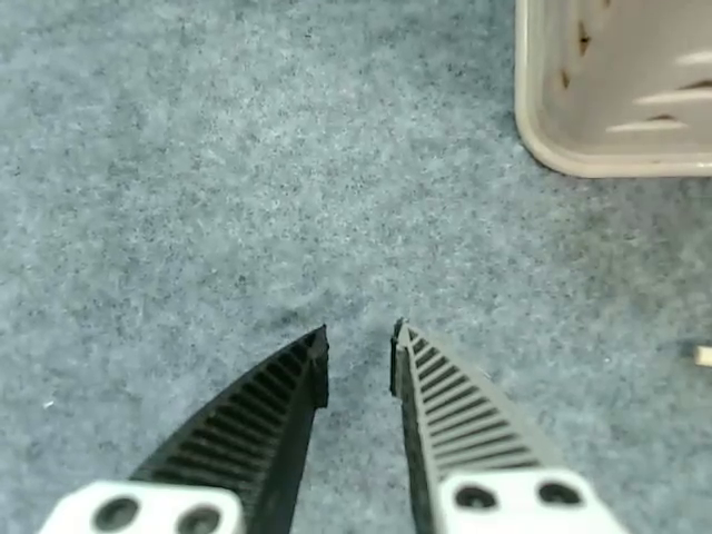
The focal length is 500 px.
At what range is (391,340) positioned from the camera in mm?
130

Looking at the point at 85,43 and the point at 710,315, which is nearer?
the point at 710,315

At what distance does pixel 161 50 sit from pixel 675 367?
16.4 centimetres

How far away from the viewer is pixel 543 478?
7.3cm

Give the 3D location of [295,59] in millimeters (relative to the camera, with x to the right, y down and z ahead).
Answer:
(-17, -60, 143)

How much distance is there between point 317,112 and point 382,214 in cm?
3.4

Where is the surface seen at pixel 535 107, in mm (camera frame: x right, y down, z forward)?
(45, -40, 126)

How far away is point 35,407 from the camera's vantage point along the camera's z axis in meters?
0.151

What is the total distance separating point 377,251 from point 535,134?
50 millimetres

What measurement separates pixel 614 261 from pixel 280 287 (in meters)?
0.086

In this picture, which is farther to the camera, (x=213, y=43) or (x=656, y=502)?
(x=213, y=43)

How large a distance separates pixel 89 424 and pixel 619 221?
155 mm

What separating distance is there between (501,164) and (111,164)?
113 millimetres

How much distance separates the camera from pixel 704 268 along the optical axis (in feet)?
0.396

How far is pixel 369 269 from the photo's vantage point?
5.31 inches

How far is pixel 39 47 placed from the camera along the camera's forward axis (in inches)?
6.28

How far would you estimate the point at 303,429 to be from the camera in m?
0.106

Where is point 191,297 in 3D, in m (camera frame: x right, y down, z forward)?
(-0.047, 0.008, 0.144)

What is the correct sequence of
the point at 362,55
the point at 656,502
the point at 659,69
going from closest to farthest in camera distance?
the point at 659,69
the point at 656,502
the point at 362,55

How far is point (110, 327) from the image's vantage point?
148 millimetres

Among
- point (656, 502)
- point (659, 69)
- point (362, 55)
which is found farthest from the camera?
point (362, 55)

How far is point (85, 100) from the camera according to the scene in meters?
0.155
